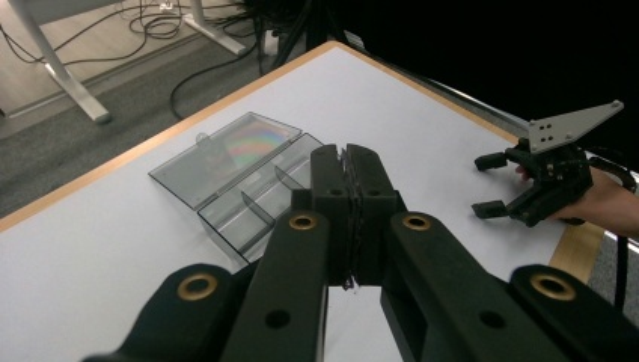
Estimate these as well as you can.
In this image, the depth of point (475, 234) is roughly 43 centimeters.
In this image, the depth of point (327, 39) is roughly 171 centimeters.
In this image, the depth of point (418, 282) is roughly 6 centimeters.
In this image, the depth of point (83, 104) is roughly 139 centimeters.
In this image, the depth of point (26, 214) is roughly 40 centimeters.
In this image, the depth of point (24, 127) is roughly 135 centimeters.
